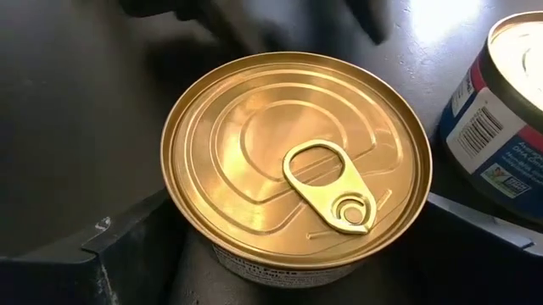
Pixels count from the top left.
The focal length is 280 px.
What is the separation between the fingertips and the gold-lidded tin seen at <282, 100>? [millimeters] Something like 40 millimetres.
